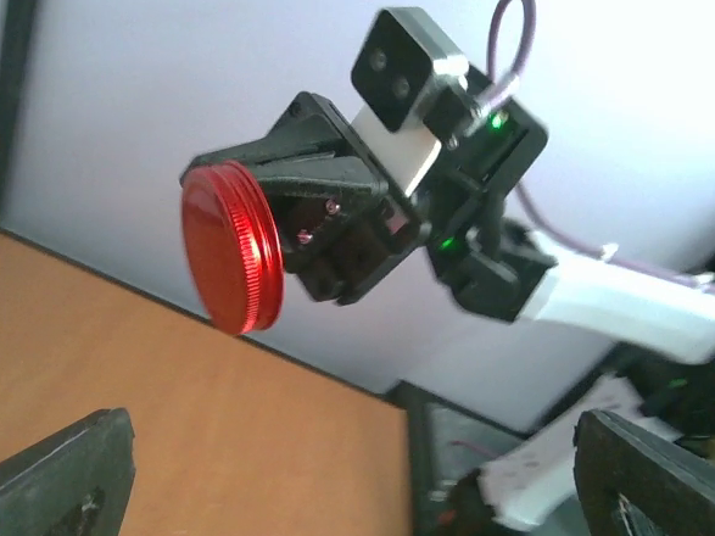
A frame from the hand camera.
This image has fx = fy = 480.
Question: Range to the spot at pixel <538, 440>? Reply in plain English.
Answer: Somewhere near 52.2 cm.

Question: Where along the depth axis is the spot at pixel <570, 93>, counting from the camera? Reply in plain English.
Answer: Roughly 62.3 cm from the viewpoint.

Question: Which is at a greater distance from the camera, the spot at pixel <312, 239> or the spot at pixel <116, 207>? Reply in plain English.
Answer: the spot at pixel <116, 207>

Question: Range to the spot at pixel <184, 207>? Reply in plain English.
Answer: Looks like 18.0 cm.

